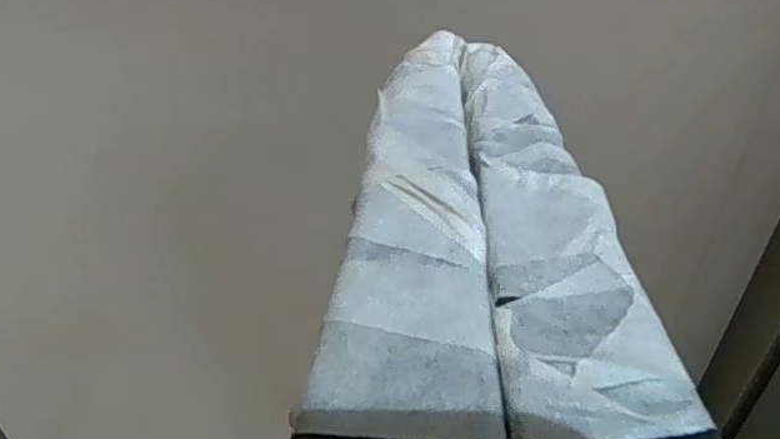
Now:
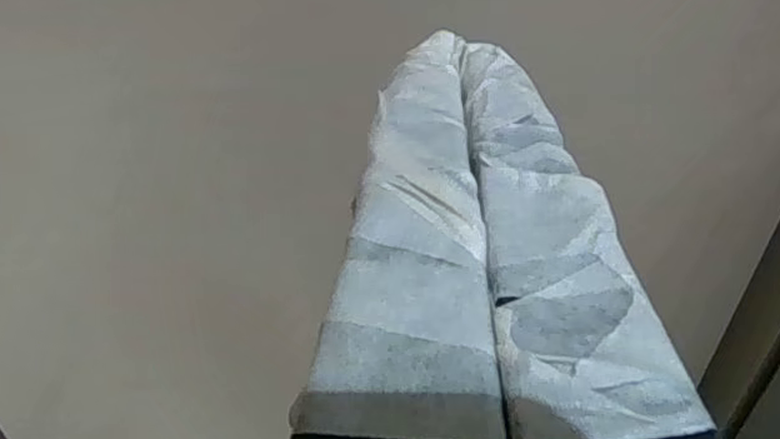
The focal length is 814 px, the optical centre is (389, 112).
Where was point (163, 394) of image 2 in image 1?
[114, 244]
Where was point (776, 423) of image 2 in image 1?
out of view
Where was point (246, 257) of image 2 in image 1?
[216, 34]
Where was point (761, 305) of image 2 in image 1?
out of view
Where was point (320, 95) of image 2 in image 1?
out of view
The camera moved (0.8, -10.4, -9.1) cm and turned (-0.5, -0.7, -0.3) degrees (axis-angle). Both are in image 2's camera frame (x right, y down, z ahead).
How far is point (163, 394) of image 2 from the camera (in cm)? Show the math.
Same point in image 1: (114, 244)
Lens distortion: small
With the camera's turn undone = (114, 244) rotated by (0.5, 0.7, 0.3) degrees = (125, 235)
Parallax in y = 235 − 394 = -159 px
Pixels from centre = 235 − 112 = 123 px
Depth = (focal length × move down − pixels from centre × move ahead) ÷ parallax = (814 × (-10.4) − 123 × (-9.1)) ÷ (-159) = (-8465.6 − (-1119.3)) ÷ (-159) = -7346.3 ÷ (-159) = 46.2 cm
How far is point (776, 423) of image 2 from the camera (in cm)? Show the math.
Same point in image 1: out of view, so can't triangulate
Depth ≈ 71.5 cm
